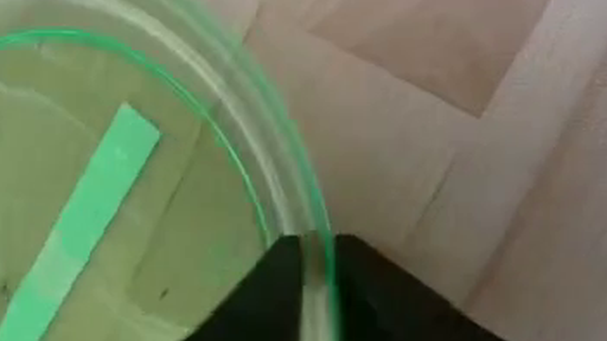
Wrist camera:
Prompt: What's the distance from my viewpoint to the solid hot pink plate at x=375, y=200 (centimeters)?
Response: not in view

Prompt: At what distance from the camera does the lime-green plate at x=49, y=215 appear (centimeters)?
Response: roughly 13.4 cm

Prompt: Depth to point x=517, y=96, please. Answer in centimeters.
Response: roughly 9.8 cm

